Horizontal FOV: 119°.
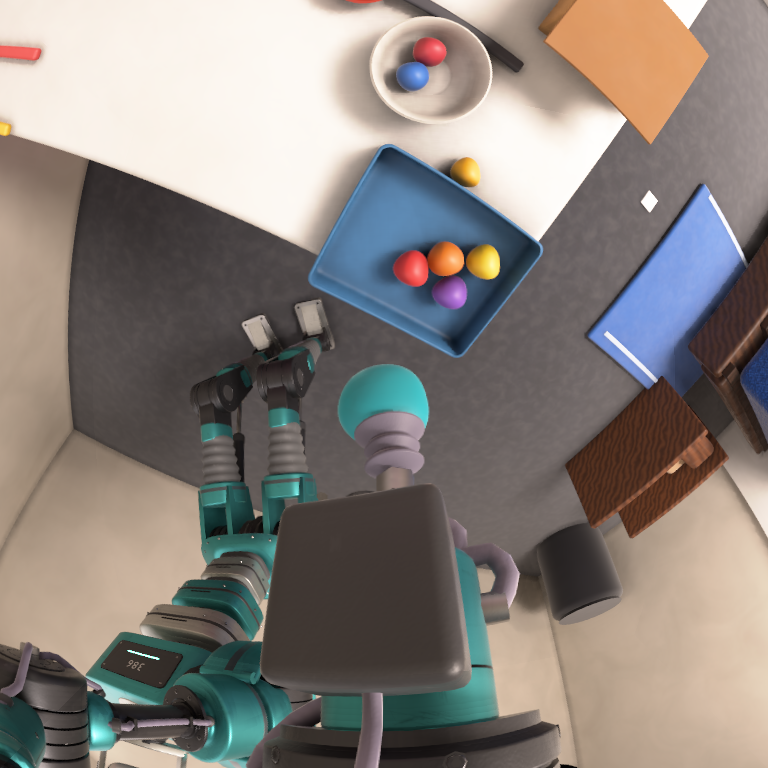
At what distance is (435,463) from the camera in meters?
1.68

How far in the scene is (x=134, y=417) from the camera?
1489mm

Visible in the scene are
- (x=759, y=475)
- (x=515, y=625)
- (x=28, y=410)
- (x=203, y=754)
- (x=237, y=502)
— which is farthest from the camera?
(x=515, y=625)

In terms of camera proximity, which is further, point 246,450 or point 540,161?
point 246,450

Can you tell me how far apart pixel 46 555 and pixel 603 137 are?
2.15 meters

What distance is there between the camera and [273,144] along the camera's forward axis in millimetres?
282

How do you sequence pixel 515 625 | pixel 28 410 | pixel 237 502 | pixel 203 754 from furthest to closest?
pixel 515 625 > pixel 28 410 > pixel 237 502 > pixel 203 754

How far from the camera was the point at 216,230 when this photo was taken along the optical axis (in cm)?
102.2

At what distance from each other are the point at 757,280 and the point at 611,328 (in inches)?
29.13

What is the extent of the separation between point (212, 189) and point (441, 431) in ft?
4.52

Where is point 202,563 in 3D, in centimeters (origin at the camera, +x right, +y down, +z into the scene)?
(-88.5, 87.5, 151.1)

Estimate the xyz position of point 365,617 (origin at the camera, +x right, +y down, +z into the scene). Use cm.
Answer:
(-0.3, 3.4, 4.7)

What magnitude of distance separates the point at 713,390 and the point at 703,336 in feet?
2.11

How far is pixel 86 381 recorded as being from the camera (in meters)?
1.35

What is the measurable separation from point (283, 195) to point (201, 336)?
1.10 metres

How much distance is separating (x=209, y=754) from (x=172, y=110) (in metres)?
0.62

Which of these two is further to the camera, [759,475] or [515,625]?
[515,625]

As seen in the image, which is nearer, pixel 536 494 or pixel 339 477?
pixel 339 477

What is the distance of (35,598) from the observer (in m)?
0.88

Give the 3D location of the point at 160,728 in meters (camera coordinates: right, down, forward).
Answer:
(-0.186, 0.286, 0.170)

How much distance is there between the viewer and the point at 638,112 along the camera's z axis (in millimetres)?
201

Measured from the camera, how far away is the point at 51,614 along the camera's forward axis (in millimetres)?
881

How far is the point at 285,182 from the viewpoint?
0.31m
